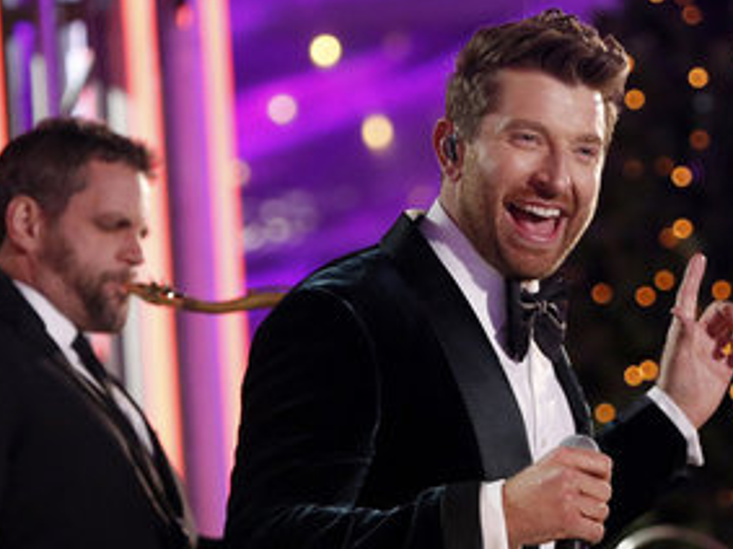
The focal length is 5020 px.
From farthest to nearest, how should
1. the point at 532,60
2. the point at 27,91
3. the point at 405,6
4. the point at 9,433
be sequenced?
the point at 405,6, the point at 27,91, the point at 9,433, the point at 532,60

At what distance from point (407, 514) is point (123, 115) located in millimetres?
4344

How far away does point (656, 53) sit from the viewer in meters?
12.2

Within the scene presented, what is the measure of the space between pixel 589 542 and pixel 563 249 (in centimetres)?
54

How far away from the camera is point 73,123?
6.87 metres

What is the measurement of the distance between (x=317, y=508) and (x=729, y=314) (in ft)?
2.92

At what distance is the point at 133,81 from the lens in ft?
29.6

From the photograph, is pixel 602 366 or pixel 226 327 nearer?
pixel 226 327

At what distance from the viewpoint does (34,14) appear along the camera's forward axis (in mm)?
8938

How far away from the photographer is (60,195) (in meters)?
6.79

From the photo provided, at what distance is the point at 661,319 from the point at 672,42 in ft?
2.73

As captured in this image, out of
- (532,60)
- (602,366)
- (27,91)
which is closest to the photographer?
(532,60)

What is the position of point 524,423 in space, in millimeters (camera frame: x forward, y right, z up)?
(5189, 163, -154)

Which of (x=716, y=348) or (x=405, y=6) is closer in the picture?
(x=716, y=348)

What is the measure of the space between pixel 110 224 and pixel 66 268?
0.08m

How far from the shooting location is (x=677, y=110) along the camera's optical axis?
12.1 metres

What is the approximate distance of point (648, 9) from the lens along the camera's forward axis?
39.9 feet

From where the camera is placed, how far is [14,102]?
28.4ft

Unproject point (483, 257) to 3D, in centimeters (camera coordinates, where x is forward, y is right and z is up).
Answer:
(528, 12, 2)

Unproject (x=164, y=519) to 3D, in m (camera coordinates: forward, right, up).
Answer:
(6.53, -0.26, -0.32)

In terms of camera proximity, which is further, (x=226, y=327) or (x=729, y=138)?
(x=729, y=138)

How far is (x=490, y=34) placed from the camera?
5.30 metres

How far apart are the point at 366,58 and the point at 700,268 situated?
11.8 meters
